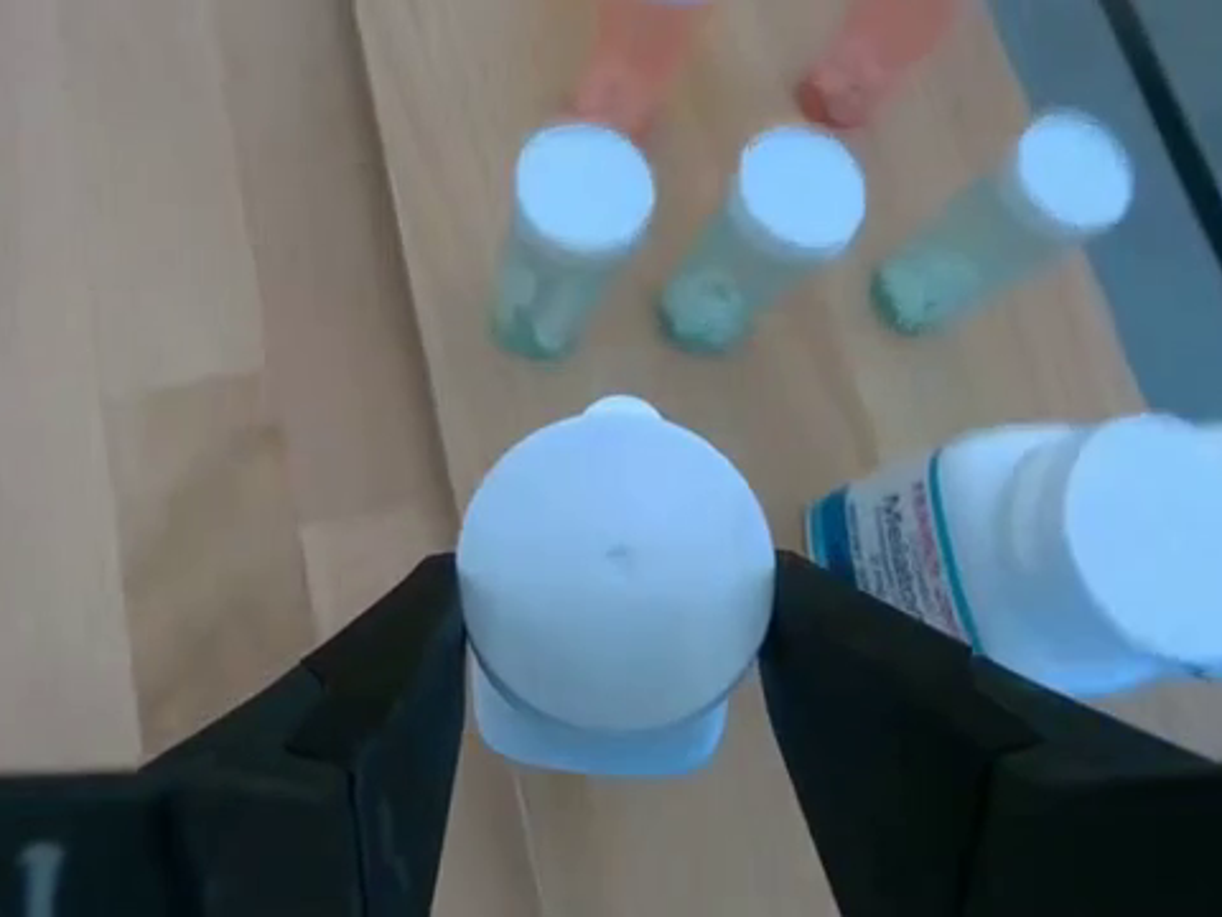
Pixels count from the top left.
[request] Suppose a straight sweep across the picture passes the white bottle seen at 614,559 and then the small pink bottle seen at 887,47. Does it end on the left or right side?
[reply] Right.
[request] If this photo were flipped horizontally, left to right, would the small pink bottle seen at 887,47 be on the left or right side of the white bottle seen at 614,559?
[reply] Left.
